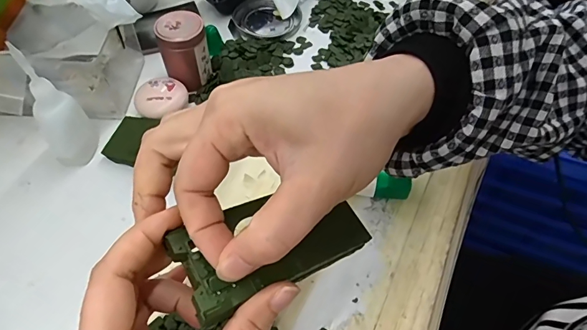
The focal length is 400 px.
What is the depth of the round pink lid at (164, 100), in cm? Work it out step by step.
Edge pixels: (133, 98), (188, 98)
True size ≈ 5.2 cm
Apparent size = 188 - 133 = 55 px
Distance from the camera = focal length * true size / apparent size = 400 * 5.2 / 55 = 37.8 cm
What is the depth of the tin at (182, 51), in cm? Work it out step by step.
Edge pixels: (173, 11), (196, 90)
True size ≈ 8.0 cm
Apparent size = sqrt((196 - 173)^2 + (90 - 11)^2) = 82 px
Distance from the camera = focal length * true size / apparent size = 400 * 8.0 / 82 = 39.0 cm
